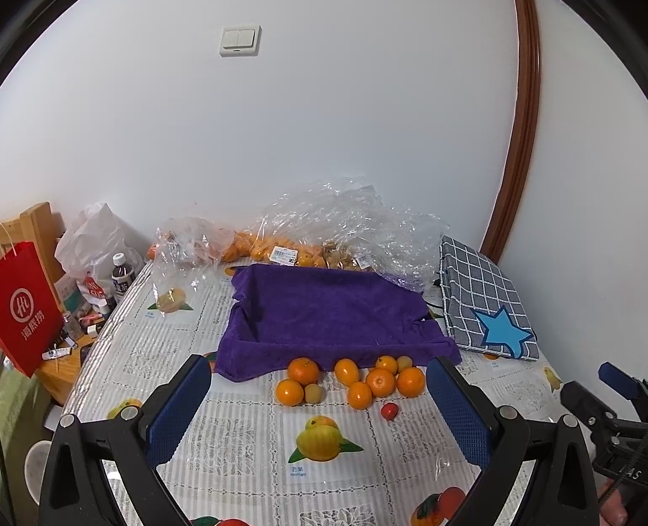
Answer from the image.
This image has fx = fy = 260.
depth from camera for the purple towel at (328,315)
Give it in millimeters. Tell me briefly.

About 446 millimetres from the camera.

distance camera the small red fruit at (389,411)
Give it in millimeters. Tell me briefly.

279 millimetres.

between the grey checked cushion at (484,303) and the spot at pixel (264,385) which is further from camera
Answer in a sentence.

That's the grey checked cushion at (484,303).

